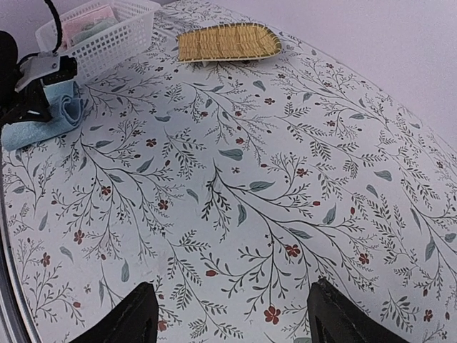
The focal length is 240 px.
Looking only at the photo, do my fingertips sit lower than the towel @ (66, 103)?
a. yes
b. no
a
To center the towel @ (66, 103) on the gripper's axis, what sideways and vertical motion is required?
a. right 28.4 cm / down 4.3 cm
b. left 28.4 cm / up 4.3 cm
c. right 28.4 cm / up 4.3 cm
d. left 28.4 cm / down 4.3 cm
b
